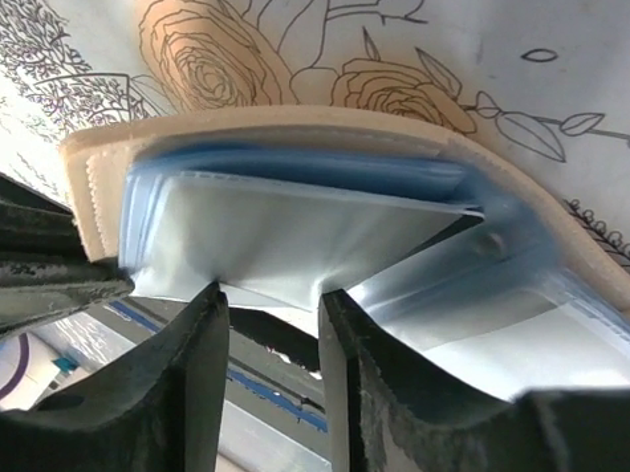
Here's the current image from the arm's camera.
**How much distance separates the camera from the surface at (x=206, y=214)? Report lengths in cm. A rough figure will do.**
About 10 cm.

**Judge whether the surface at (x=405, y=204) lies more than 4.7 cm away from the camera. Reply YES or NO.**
YES

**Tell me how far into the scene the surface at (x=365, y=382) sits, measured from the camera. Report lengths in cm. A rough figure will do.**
Roughly 9 cm from the viewpoint.

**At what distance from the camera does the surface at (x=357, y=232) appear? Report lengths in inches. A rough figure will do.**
Looks like 4 in.

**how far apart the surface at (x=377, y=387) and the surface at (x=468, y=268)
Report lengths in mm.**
Close to 43 mm.

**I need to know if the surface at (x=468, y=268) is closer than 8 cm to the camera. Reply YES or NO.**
NO

